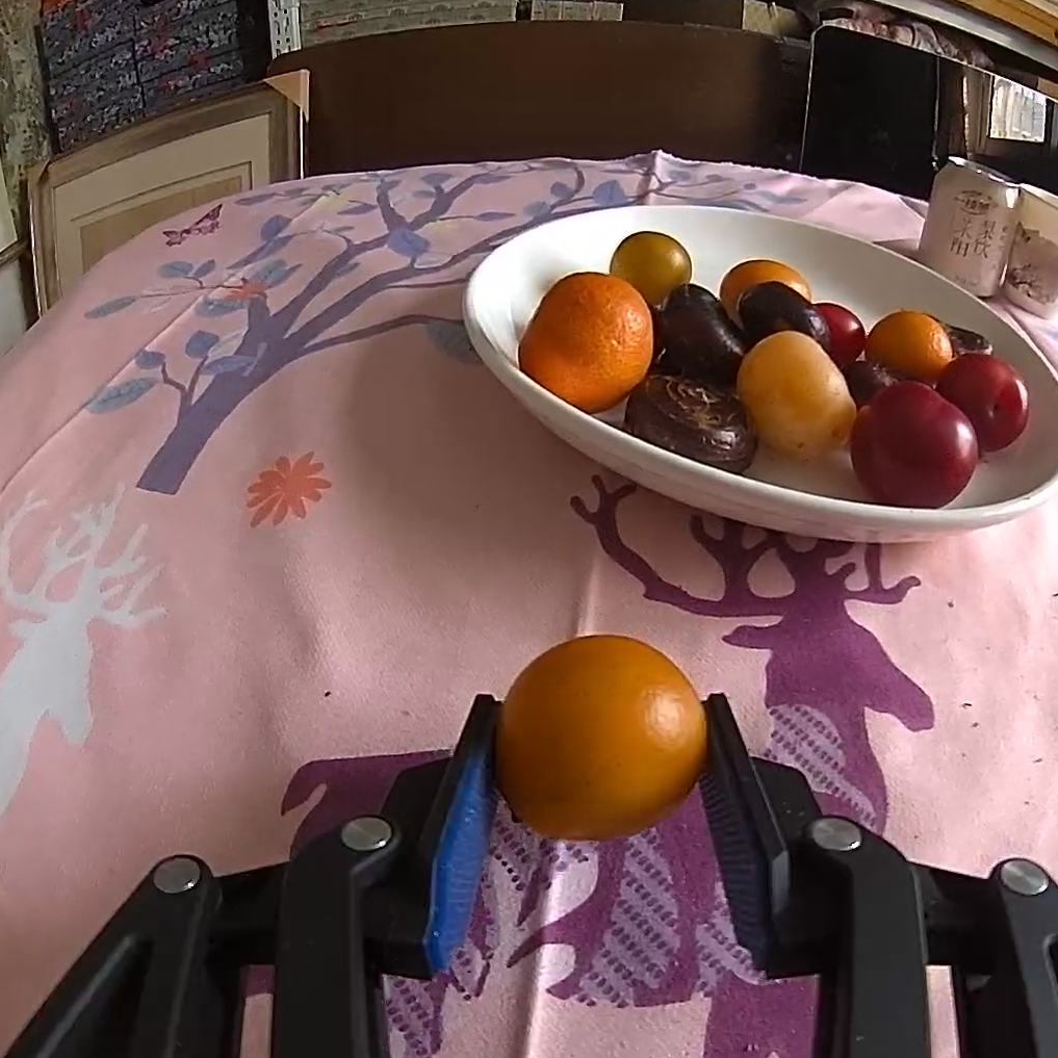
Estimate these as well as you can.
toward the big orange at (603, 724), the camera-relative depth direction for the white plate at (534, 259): closer
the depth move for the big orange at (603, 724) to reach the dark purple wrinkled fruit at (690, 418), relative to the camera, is farther
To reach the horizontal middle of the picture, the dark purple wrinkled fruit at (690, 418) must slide left.
